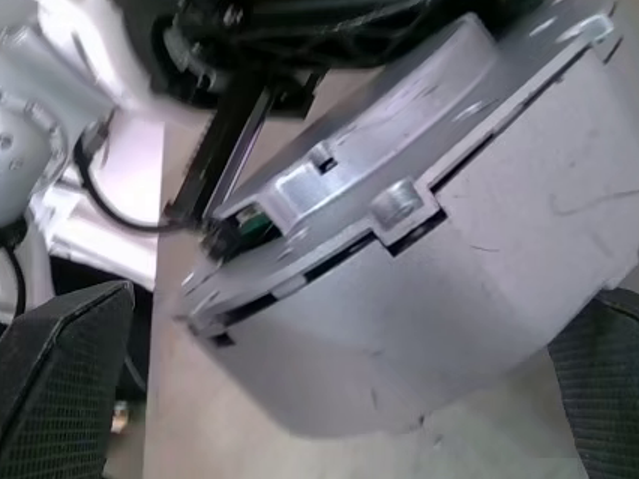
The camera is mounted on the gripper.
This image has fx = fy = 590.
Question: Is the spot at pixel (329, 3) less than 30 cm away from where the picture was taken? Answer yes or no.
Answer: yes

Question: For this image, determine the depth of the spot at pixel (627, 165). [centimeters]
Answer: 8.1 cm

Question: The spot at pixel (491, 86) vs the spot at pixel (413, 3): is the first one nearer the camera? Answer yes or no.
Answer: yes

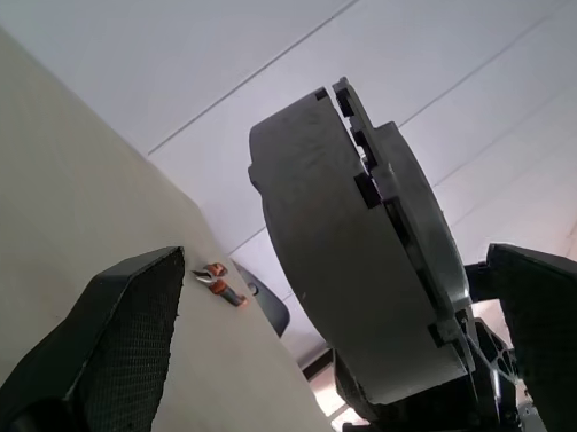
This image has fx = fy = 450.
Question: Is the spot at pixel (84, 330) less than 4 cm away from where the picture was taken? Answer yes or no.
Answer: no

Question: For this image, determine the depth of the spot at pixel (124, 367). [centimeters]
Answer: 7.0 cm

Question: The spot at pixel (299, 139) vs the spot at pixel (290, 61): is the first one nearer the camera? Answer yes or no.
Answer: yes

